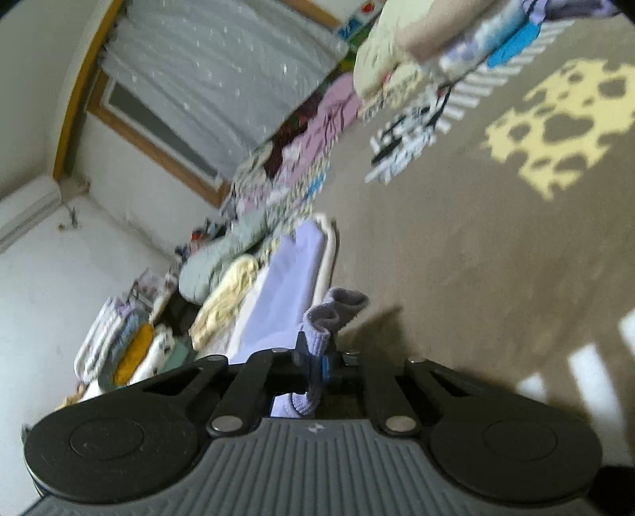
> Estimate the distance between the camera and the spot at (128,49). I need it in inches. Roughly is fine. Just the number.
51
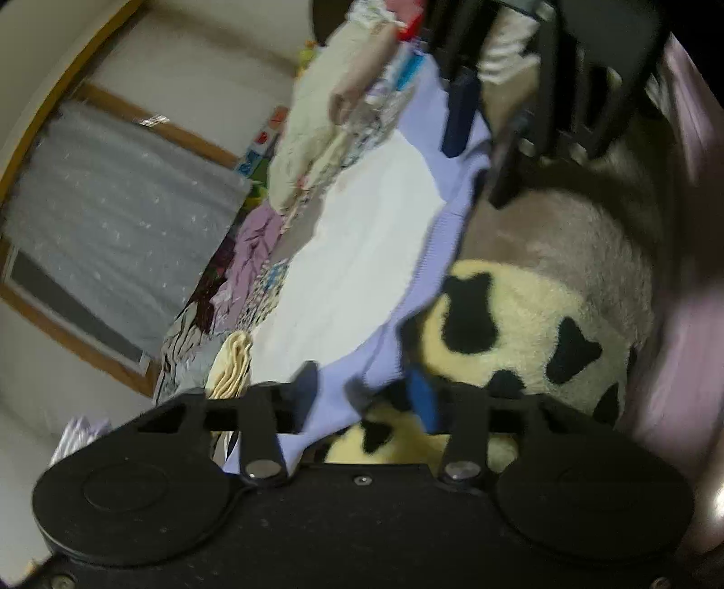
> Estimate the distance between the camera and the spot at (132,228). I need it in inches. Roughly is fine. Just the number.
60
